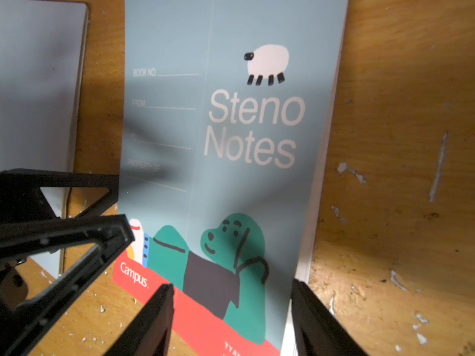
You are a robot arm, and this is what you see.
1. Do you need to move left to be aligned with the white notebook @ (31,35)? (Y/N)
Y
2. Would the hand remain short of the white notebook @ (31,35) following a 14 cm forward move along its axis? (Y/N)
Y
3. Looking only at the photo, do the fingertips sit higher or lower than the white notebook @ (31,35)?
lower
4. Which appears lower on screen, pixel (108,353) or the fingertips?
pixel (108,353)
